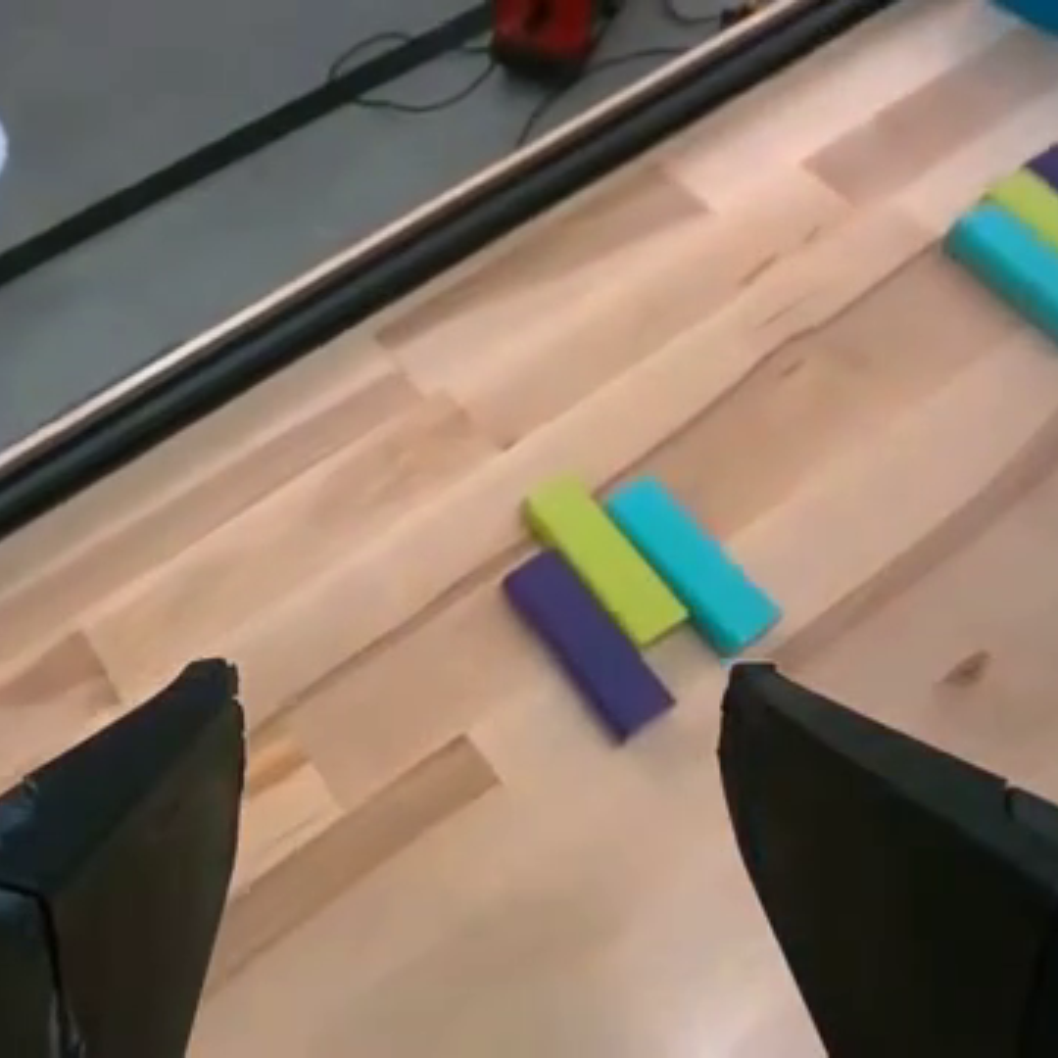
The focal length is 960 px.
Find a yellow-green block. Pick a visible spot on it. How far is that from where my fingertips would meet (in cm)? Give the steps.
Where the fingertips would meet: pixel (487, 704), depth ≈ 11.0 cm
Yellow-green block: pixel (571, 524), depth ≈ 37.6 cm
Ahead = object depth - fingertip depth = 37.6 - 11.0 = 26.6 cm
Right of the fingertips ≈ 5.8 cm
Down from the fingertips ≈ -2.5 cm
Total distance = sqrt(ahead^2 + right^2 + down^2) = sqrt(26.6^2 + 5.8^2 + (-2.5)^2) = 27.3 cm
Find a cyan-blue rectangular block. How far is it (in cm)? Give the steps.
Location: (733, 612)
Opposite edges: (619, 492), (756, 638)
Size in pixels = sqrt((756 - 619)^2 + (638 - 492)^2) = 200 px
Actual size ≈ 7.6 cm
Distance = focal length * actual size / size in pixels = 960 * 7.6 / 200 = 36.5 cm
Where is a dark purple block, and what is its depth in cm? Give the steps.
Location: (598, 656)
Opposite edges: (526, 564), (646, 720)
Size in pixels = sqrt((646 - 526)^2 + (720 - 564)^2) = 197 px
Actual size ≈ 7.3 cm
Distance = focal length * actual size / size in pixels = 960 * 7.3 / 197 = 35.6 cm
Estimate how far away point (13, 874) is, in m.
0.061
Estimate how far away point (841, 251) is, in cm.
44.0
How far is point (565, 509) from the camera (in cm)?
37.9
